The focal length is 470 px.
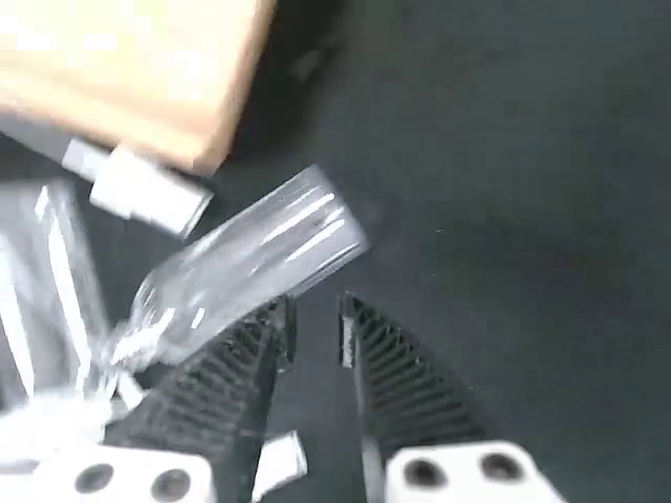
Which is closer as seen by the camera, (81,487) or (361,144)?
(81,487)

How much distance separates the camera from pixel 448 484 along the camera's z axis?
0.073 metres

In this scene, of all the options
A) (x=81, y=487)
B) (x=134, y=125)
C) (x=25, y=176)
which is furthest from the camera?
(x=25, y=176)

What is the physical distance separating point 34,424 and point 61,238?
87 mm

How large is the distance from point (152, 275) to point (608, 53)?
0.760 ft

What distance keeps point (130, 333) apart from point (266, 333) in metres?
0.127

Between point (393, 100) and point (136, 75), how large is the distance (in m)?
0.111

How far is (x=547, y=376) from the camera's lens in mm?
234

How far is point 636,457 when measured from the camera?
243 millimetres

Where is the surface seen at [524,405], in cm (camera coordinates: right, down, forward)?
(9.6, 7.8, 23.5)

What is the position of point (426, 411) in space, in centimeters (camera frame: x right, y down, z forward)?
(1.8, 3.2, 9.2)

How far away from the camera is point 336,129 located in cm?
21.4

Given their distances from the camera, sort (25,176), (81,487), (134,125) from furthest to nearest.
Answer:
(25,176) > (134,125) > (81,487)

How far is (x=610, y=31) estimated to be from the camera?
21.9 cm

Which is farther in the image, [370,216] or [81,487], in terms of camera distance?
[370,216]

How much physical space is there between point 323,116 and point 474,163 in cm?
7.3

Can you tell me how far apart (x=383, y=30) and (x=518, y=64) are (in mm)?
64

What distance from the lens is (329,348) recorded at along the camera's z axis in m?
0.225

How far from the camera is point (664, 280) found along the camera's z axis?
9.15 inches

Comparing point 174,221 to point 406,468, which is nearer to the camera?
point 406,468

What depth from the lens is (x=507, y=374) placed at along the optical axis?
0.764ft

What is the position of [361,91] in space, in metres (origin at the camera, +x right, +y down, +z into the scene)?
(0.014, -0.070, 0.214)

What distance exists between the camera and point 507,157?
22.2 centimetres
